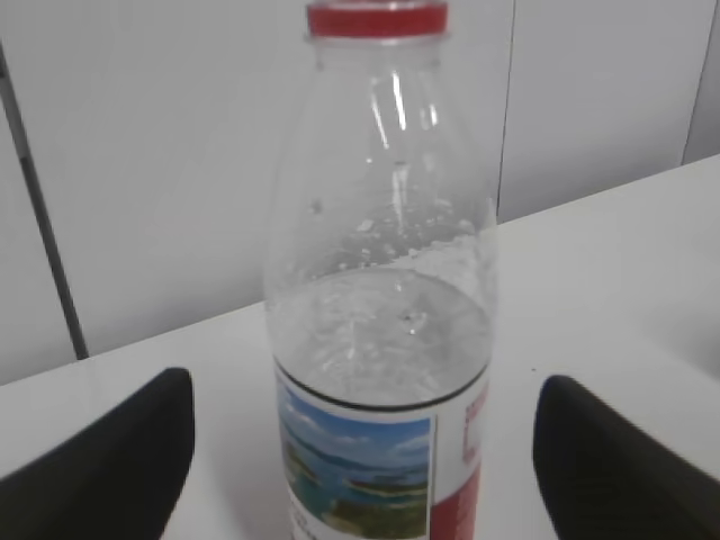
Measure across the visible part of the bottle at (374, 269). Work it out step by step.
Real size: about 18.1 cm
Edges: (266, 269), (494, 269)
Size in pixels = 494 - 266 = 228 px
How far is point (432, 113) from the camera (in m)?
0.456
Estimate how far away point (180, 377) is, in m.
0.106
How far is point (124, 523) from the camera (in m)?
0.081
